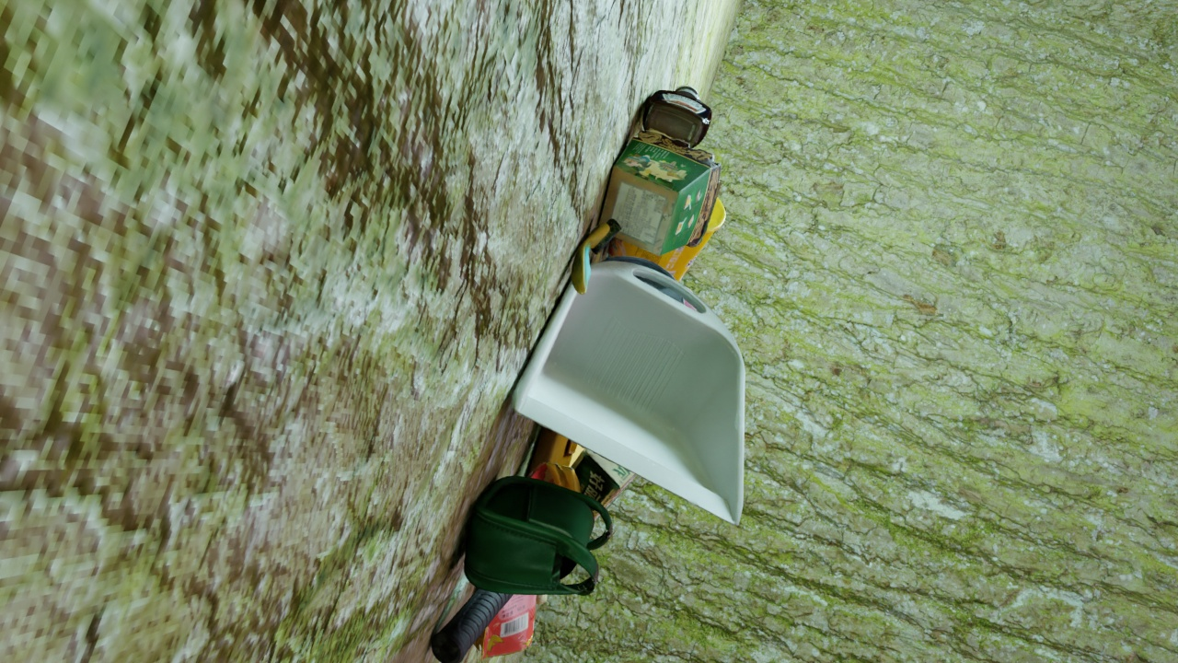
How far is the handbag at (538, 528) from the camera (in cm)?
73.8
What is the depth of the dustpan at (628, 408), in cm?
80.9
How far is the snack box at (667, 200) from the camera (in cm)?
93.7
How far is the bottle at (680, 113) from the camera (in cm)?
104.8
